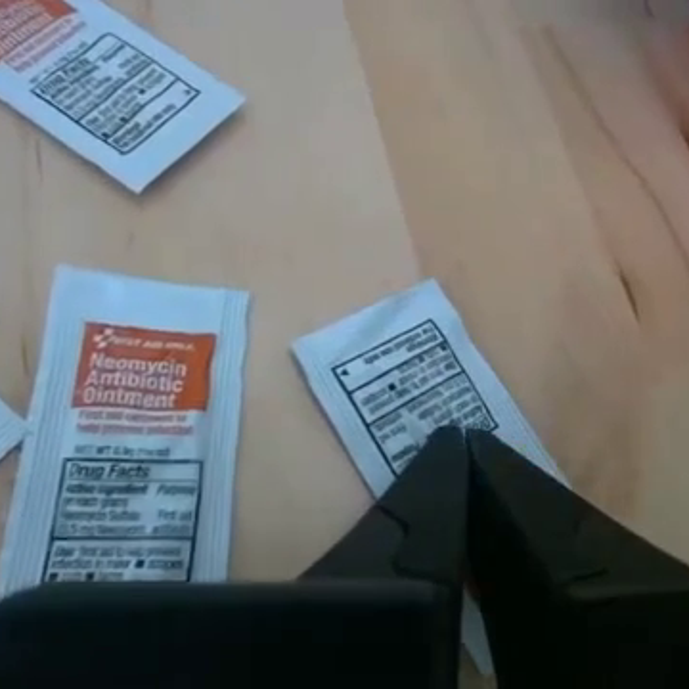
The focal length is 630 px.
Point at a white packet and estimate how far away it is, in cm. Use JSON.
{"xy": [121, 513], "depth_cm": 9.8}
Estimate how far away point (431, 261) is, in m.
0.12
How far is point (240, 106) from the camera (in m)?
0.13
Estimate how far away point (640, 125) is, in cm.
14.9
